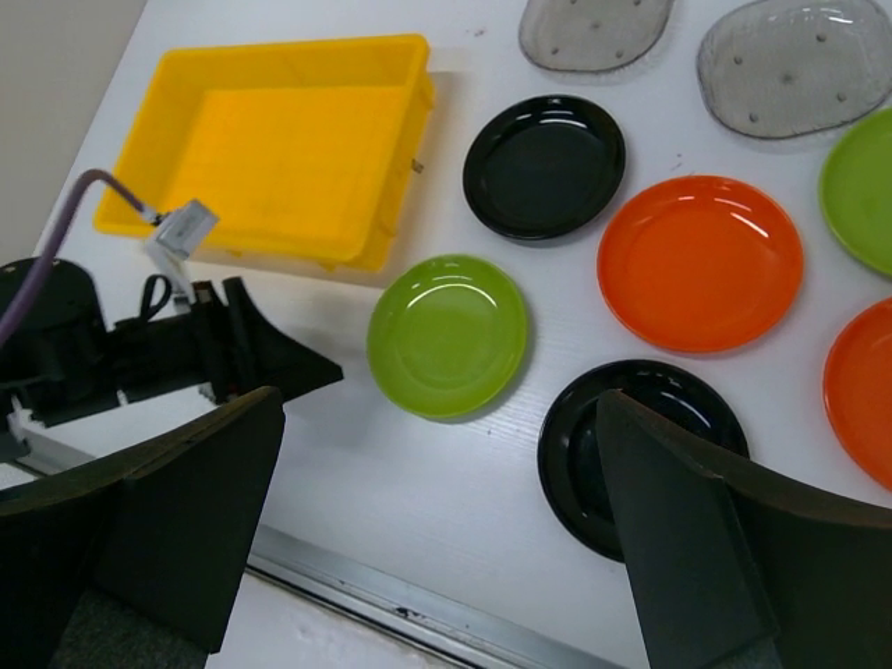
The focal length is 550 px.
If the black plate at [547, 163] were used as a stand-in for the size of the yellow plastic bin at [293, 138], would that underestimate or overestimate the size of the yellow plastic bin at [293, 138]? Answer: underestimate
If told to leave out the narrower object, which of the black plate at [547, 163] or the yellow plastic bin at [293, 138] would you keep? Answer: the yellow plastic bin
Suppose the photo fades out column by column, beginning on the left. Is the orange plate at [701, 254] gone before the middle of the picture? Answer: no
